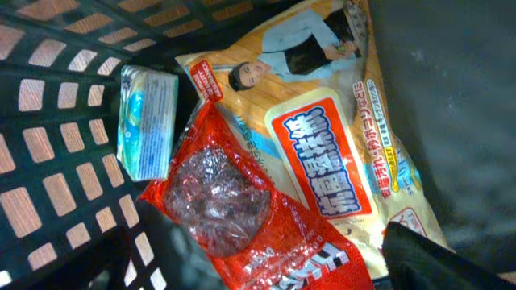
- Measured against the blue-and-white pack, does the red snack packet sit left or right in the frame?
= right
- camera frame: the location of the red label located at 322,137 relative to the blue-and-white pack located at 147,121, as left/right, up/down, forward/back distances? Measure in inches. Count right and down and forward as positive.
= (4.5, 0.4, 0.0)
- Going by the picture alone, is the red snack packet up or down from the red label? One word.
= down
